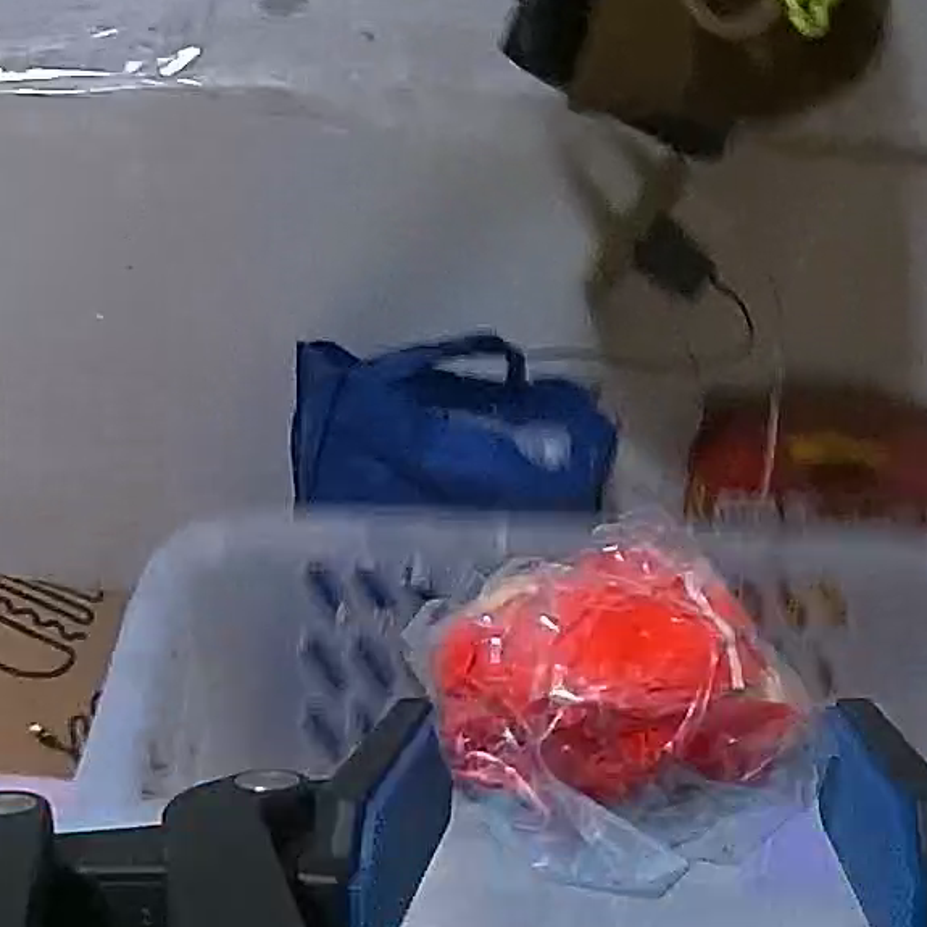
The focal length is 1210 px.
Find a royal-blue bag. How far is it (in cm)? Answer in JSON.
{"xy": [394, 426], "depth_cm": 91.6}
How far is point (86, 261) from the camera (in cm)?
90.9
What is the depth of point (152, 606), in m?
0.304
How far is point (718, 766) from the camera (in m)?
0.134
